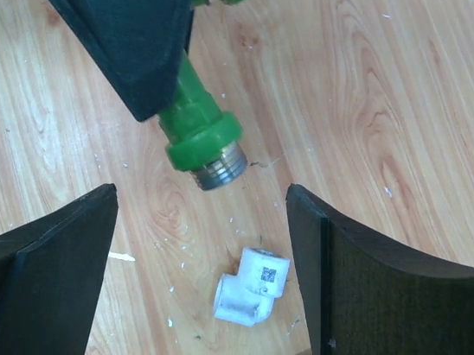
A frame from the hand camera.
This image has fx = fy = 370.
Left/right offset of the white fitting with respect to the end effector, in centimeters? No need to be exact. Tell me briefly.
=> 3 cm right to line up with the white fitting.
